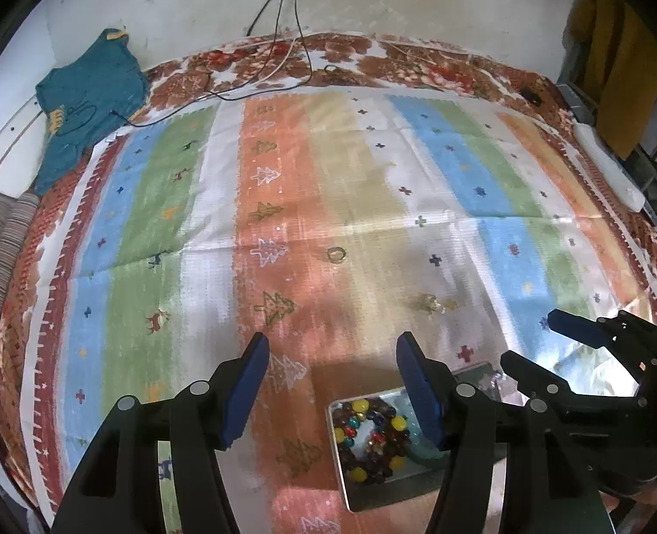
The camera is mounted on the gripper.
(1) From the small gold earring @ x=431, y=302, how far is the metal tin @ x=340, y=471? Report lengths in centimetres. No need to be exact.
Solution: Straight line: 20cm.
(2) How far is point x=318, y=419 from where the picture was taken? Report lengths in centimetres. No need to be exact.
Solution: 21cm.
(3) Find the distance between point x=126, y=406 and the camera. Report lengths in centimetres. No need to be exact.
Solution: The camera is 6cm from point x=126, y=406.
(4) In this picture, how far from the camera is the metal tin @ x=340, y=471? Report lengths in centimetres. No need to be exact.
Solution: It's about 14cm away.
(5) Camera-to-small gold earring @ x=431, y=302 range? Report lengths in centimetres. No need to be exact.
Solution: The camera is 28cm from the small gold earring @ x=431, y=302.
(6) What is the depth value of point x=523, y=94? Report lengths in centimetres. No need to be exact.
Solution: Looks like 62cm.
(7) Please compare point x=450, y=107 and point x=416, y=229 and say which is nearer to the camera.
Solution: I'd say point x=416, y=229.
(8) Find the depth of point x=477, y=217. Report lengths in centimetres. No need to be exact.
Solution: Maybe 33cm.
